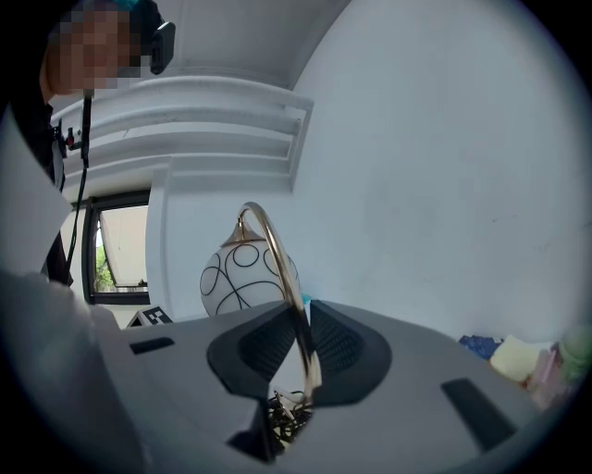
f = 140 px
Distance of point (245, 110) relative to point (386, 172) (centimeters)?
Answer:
roughly 91.2 centimetres
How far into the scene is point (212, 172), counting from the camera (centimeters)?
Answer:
86.5 centimetres, roughly.
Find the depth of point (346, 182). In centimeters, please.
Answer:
It's roughly 59.6 centimetres from the lens.
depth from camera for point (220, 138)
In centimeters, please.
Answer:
Close to 84.1 centimetres.
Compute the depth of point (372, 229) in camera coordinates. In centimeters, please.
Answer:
I'd say 49.9 centimetres.
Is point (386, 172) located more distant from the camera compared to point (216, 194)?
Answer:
No.
